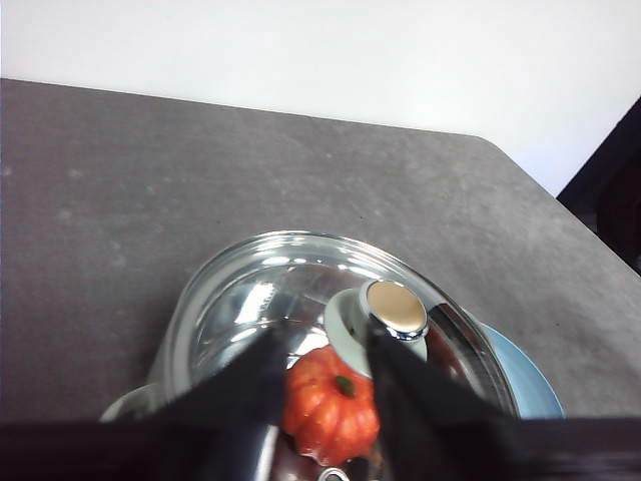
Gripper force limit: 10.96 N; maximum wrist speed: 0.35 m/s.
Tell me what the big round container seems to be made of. It seems to be made of shiny metal, probably stainless steel.
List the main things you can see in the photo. A shiny metal bowl or pot, a small orange-red pumpkin, a pale round object with a tan-topped silver part, and something light blue are on a dark surface.
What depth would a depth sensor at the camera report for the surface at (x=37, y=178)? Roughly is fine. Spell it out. four hundred ninety-four millimetres
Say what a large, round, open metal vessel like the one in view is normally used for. It is normally used for holding, mixing or cooking food.
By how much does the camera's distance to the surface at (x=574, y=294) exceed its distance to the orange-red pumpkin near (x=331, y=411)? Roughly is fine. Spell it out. four hundred thirty-six millimetres
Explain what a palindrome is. A palindrome is a word or phrase that reads the same forwards and backwards, such as 'level'.
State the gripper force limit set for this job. 10.96 N
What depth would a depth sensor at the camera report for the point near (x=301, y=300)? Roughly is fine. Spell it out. three hundred eighty-two millimetres
